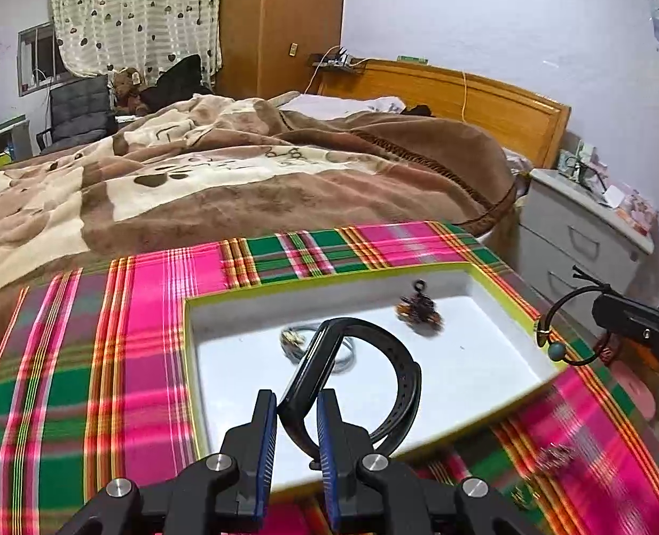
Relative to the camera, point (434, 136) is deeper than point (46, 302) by twenty-five inches.
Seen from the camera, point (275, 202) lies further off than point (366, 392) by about sixteen inches.
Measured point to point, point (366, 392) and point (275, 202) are nineteen inches apart.
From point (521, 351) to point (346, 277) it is seven inches.
